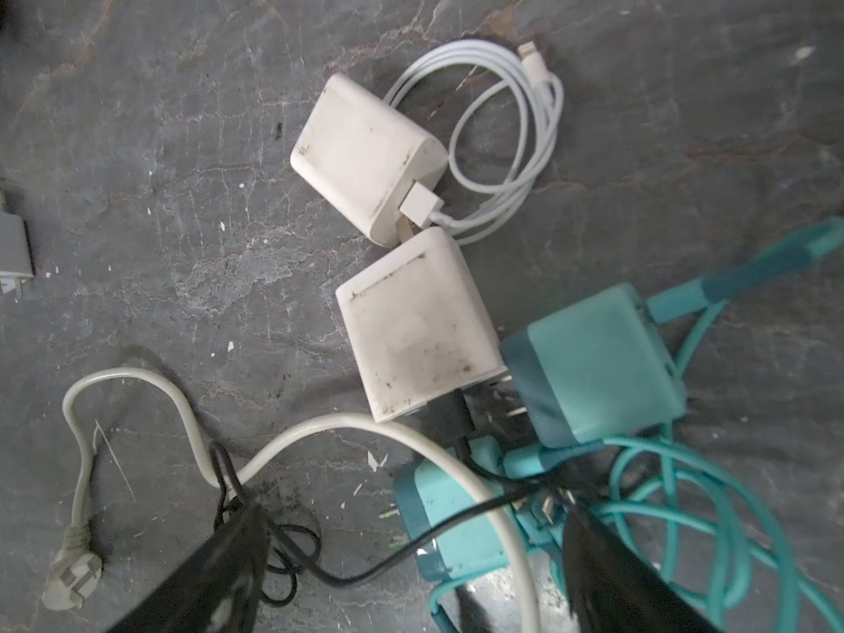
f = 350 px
The teal plug at (452,550): how far in front of the fingers, along the direction the hand points? (Unit: mm) Return JSON.
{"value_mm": 23}
How far is the teal plug at (452,550) laterally from where the fingertips are? (Unit: mm) Return JSON. Use signs: + is left.
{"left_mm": -15}
